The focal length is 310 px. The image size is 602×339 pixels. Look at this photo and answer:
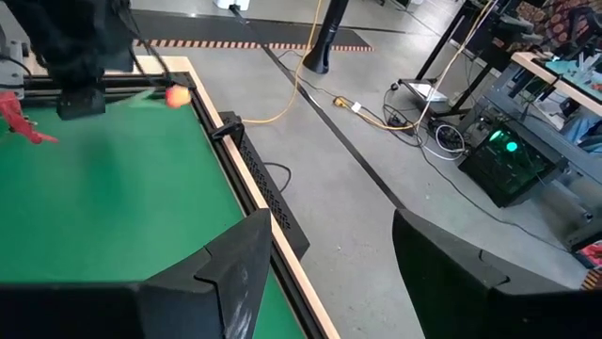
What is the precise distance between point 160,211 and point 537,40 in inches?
121.46

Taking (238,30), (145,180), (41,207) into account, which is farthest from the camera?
(238,30)

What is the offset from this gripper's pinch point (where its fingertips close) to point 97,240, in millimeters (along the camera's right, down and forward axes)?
(-306, 79, 324)

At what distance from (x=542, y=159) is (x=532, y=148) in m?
0.104

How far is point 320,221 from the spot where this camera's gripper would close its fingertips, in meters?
1.706

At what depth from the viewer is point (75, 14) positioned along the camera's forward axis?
36.2 cm

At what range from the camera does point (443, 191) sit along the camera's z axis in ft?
7.855

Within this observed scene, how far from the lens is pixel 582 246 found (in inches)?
92.19

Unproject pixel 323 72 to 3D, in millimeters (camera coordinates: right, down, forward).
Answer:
(190, -1021, 3125)

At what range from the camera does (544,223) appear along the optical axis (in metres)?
2.535

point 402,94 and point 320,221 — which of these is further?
point 402,94

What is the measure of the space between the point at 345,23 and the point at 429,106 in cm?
210.8

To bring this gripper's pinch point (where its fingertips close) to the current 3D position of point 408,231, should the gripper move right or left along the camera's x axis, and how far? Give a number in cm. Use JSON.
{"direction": "right", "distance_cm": 2.1}

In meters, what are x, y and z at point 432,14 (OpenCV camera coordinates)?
(2.397, -2.957, 5.702)

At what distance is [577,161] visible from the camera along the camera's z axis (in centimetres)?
221.4

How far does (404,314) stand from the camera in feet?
5.085

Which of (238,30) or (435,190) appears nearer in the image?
(435,190)

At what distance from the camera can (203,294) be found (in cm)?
5.4

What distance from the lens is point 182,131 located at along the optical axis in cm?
63.0

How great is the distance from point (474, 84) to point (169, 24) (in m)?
2.958

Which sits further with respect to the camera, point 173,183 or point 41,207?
point 173,183

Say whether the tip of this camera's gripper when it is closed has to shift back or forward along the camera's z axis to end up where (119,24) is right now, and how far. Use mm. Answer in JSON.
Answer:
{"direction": "forward", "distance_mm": 263}

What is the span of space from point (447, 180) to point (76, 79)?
8.450 feet

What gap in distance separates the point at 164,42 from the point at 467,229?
281.5 cm

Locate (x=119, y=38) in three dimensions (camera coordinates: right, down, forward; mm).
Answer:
(-230, -167, 378)

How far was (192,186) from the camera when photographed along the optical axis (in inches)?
21.51

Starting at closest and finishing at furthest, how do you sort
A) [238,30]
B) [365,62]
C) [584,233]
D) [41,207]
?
[41,207]
[584,233]
[238,30]
[365,62]
